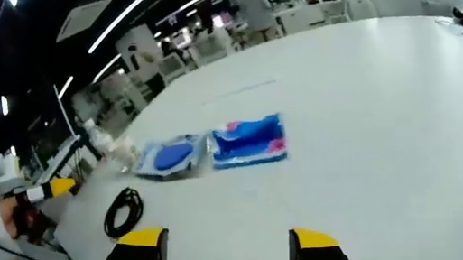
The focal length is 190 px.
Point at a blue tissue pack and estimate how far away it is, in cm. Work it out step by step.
Pixel: (242, 143)
Opposite edges: (209, 149), (285, 135)
Size in pixels = √((285 - 209)² + (149 - 135)²) = 77 px
True size ≈ 13.0 cm
Depth = focal length · true size / size in pixels = 190 · 13.0 / 77 = 32.1 cm
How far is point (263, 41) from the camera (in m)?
2.615
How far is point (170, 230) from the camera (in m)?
0.255
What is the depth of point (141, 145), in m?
0.583
